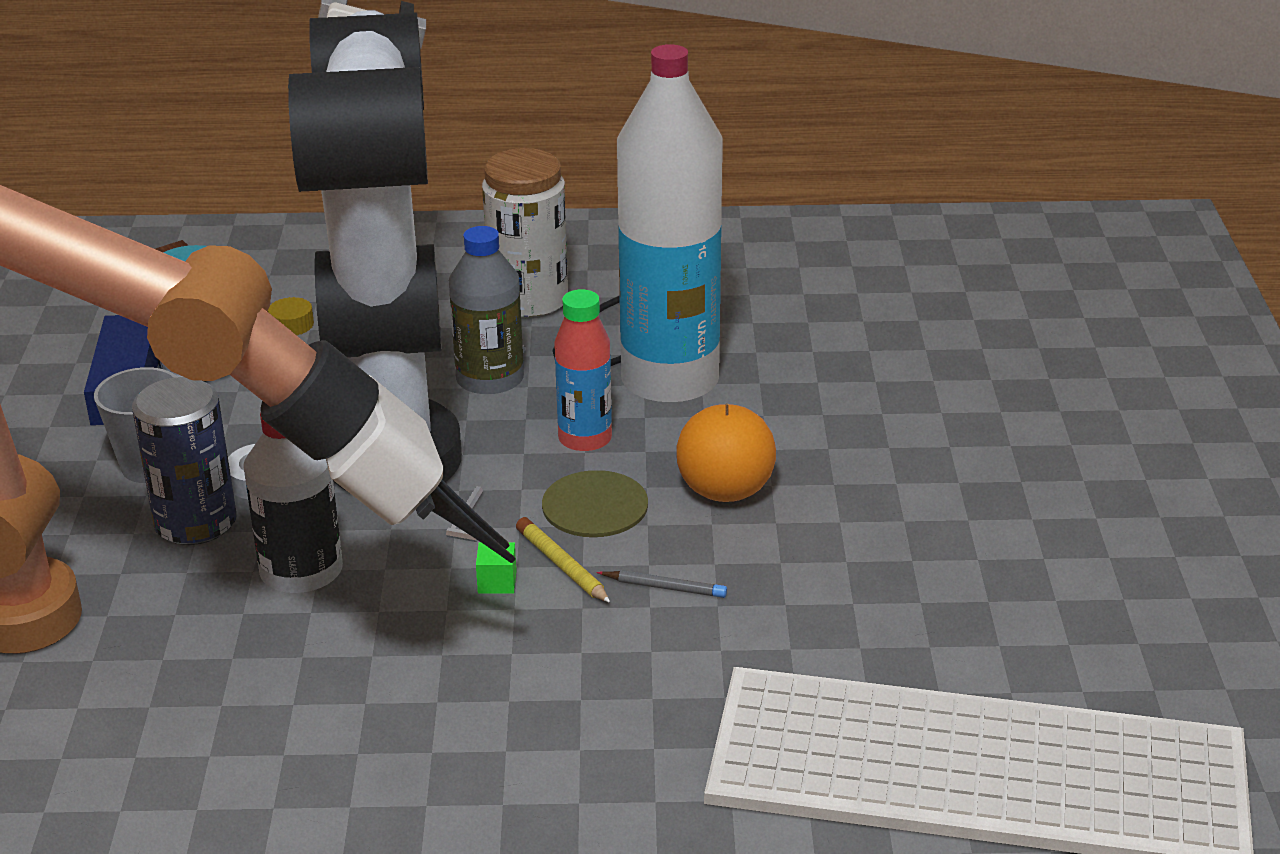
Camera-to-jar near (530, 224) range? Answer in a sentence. Its depth is about 1.81 m.
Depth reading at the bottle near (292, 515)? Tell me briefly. Maybe 1.50 m.
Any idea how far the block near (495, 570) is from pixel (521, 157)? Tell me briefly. Around 0.47 m.
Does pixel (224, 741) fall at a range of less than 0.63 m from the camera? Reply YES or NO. NO
